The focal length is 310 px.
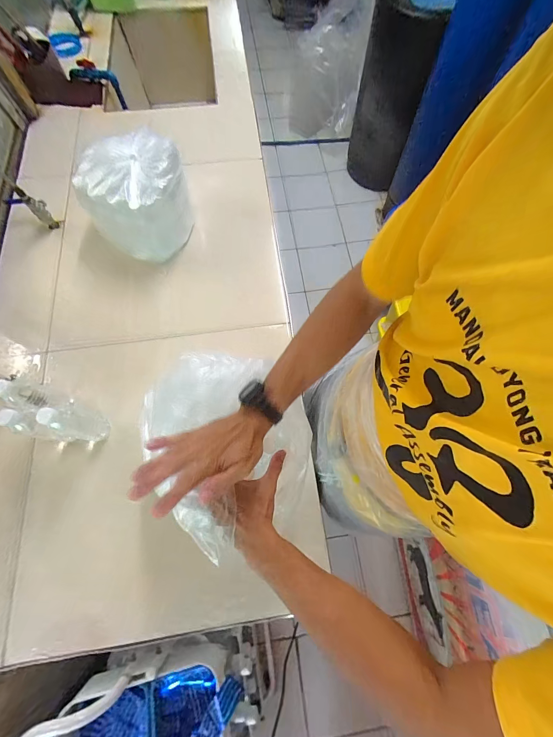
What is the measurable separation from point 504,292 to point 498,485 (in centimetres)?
13.0

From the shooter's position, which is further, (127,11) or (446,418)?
(127,11)

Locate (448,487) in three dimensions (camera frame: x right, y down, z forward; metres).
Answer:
(0.150, 0.102, 0.268)

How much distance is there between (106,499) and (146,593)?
192 millimetres

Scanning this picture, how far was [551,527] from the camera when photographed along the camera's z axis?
177 mm

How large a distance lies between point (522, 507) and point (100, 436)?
2.440 ft

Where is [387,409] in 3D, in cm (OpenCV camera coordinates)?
(12.0, 4.3, 32.8)

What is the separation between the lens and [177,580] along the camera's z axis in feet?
2.010

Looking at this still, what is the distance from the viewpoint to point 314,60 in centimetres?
173.8

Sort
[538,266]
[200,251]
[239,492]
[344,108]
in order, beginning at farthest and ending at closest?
1. [344,108]
2. [200,251]
3. [239,492]
4. [538,266]

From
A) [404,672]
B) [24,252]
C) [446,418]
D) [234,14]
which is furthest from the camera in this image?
[234,14]

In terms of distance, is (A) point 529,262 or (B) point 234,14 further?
(B) point 234,14

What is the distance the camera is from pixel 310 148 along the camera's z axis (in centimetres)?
217.5

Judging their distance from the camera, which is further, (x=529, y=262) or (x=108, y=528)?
(x=108, y=528)

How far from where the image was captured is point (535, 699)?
0.652 ft

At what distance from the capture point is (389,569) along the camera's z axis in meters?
1.259

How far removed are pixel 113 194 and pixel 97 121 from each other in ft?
2.062

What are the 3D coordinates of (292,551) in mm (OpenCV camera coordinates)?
(22, 238, 414)

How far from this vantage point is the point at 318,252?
1877 millimetres

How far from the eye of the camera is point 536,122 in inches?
6.50

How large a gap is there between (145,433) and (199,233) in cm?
88.2

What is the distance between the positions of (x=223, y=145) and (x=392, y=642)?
1.661 meters

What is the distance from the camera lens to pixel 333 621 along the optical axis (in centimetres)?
34.6
